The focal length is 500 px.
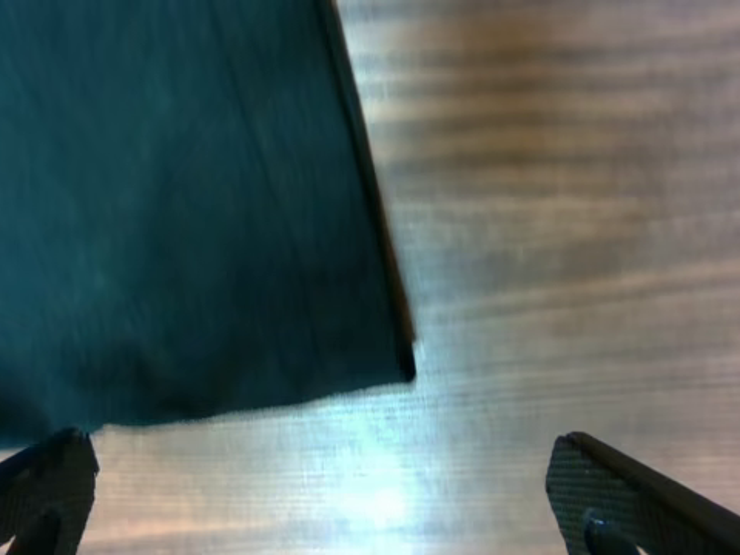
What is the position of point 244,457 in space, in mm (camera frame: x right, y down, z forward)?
(-37, 53, 144)

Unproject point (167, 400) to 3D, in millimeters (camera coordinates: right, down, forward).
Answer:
(-57, 34, 135)

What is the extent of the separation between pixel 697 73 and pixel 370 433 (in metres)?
0.11

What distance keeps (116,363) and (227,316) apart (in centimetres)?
3.8

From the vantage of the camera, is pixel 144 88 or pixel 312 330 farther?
pixel 312 330

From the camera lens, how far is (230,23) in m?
0.09

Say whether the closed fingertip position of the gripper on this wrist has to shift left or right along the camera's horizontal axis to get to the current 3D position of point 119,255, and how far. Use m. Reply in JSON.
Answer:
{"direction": "left", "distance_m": 0.050}

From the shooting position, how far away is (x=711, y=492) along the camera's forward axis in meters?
0.14

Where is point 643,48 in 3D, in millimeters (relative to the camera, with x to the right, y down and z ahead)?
(46, -39, 89)

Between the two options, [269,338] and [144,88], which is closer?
[144,88]

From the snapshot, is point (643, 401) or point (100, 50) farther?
point (643, 401)

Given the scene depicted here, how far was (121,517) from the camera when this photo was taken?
0.538 ft

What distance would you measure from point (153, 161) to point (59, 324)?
0.06m

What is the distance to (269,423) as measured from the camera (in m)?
0.14

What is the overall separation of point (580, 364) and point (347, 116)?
78 mm

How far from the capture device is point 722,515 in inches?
2.60

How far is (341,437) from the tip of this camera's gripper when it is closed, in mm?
44

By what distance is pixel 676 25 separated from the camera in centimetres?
8.7

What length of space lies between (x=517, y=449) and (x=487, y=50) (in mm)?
98

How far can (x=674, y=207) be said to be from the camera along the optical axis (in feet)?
0.33

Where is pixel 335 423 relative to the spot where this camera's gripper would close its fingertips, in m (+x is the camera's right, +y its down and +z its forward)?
(0.000, 0.005, 0.041)

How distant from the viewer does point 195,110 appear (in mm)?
97

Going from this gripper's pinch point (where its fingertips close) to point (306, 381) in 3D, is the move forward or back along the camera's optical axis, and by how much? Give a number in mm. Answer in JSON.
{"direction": "forward", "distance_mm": 34}

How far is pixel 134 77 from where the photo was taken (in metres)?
0.09
